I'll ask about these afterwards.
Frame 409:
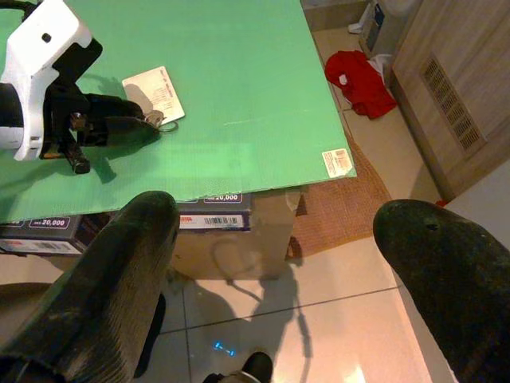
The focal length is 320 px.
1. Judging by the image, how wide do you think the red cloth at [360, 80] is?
About 123 millimetres.
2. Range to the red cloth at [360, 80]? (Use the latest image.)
About 986 millimetres.
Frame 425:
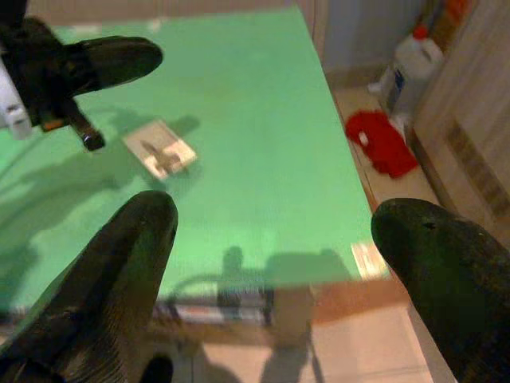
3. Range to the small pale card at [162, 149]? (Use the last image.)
About 351 millimetres.
